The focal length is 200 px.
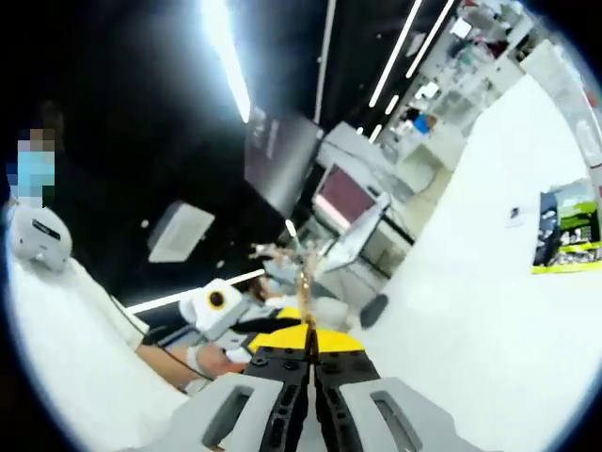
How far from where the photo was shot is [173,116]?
1290mm

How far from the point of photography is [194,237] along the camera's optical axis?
2.578 metres

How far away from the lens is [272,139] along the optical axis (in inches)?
27.22

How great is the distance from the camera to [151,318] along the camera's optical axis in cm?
307.6

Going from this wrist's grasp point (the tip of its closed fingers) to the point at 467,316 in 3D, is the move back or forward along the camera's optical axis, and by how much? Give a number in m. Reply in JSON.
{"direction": "forward", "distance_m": 0.069}

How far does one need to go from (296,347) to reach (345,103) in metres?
5.020

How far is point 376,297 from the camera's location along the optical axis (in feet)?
1.574

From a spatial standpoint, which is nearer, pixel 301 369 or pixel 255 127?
pixel 301 369

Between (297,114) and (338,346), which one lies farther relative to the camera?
(297,114)

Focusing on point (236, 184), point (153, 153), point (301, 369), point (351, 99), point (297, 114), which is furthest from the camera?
point (351, 99)

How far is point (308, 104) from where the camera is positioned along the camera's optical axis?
3.110 metres

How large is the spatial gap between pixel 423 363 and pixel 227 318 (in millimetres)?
280

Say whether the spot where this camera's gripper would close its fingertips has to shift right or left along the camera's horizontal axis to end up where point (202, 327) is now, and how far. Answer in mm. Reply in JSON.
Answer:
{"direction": "left", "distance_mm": 154}

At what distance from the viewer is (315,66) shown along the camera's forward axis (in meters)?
2.307

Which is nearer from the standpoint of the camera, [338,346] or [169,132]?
[338,346]

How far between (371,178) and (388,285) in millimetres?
3985

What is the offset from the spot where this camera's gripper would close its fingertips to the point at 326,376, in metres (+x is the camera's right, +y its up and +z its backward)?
(-0.006, 0.003, 0.067)

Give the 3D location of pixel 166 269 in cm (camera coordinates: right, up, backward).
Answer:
(-255.9, -60.1, -275.1)

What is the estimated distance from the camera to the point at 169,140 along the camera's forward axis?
4.779ft

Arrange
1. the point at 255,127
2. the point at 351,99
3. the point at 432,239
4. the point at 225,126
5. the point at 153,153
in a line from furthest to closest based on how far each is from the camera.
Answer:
the point at 351,99 > the point at 225,126 > the point at 153,153 > the point at 255,127 > the point at 432,239

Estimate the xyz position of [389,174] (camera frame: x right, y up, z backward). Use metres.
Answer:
(1.546, 1.230, -3.712)

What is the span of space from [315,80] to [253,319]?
361.3cm

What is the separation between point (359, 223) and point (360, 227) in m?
0.019

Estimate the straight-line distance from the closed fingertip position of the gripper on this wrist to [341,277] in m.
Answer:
1.688

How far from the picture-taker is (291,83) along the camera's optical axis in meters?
2.338

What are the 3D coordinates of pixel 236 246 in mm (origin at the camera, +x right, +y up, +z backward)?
(-1809, -257, -4429)

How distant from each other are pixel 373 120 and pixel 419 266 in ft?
18.061
